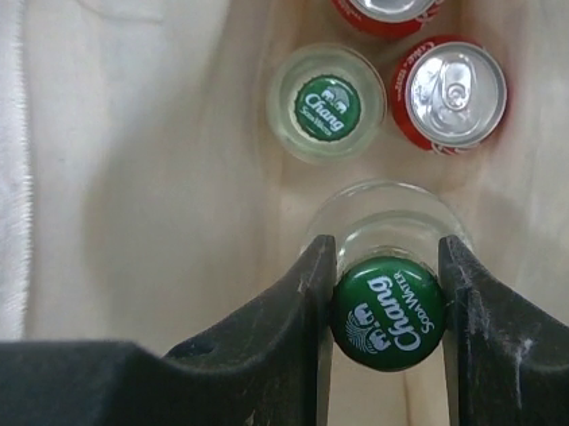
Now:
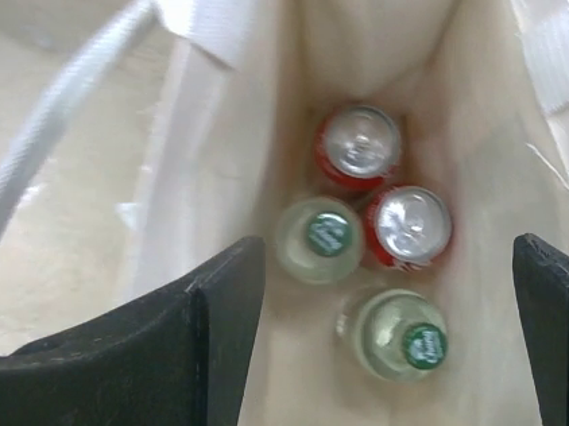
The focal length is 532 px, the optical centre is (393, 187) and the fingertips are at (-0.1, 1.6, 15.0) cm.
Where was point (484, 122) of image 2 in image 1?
out of view
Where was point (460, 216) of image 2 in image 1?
[520, 81]
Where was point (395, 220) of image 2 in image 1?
[430, 89]
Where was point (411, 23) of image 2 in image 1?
out of view
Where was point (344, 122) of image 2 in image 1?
out of view
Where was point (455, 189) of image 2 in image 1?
[518, 41]
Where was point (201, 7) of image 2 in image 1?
out of view
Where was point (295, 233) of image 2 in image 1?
[287, 103]
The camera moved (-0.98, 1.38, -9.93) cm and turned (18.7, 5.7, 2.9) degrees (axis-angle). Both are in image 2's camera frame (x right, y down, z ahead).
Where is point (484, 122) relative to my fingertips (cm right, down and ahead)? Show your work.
Same point in image 1: out of view, so can't triangulate
Depth: about 30.2 cm
Right of the camera = (x - centre x) * depth / focal length = (484 - 393) * 30.2 / 532 = 5.2 cm
Down from the camera = (y - centre y) * depth / focal length = (122 - 187) * 30.2 / 532 = -3.7 cm
From the fingertips = (right, down, depth) - fingertips = (5.2, -3.7, 30.2) - (-0.1, 1.6, 15.0) = (5.3, -5.3, 15.2) cm
Would the fingertips close on that exact spot? no
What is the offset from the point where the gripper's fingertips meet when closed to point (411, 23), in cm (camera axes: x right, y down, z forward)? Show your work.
Same point in image 1: out of view, so can't triangulate
Depth: about 30.5 cm
Right of the camera = (x - centre x) * depth / focal length = (411 - 393) * 30.5 / 532 = 1.0 cm
Down from the camera = (y - centre y) * depth / focal length = (23 - 187) * 30.5 / 532 = -9.4 cm
From the fingertips = (right, down, depth) - fingertips = (1.0, -9.4, 30.5) - (-0.1, 1.6, 15.0) = (1.1, -11.0, 15.5) cm
Would the fingertips close on that exact spot? no
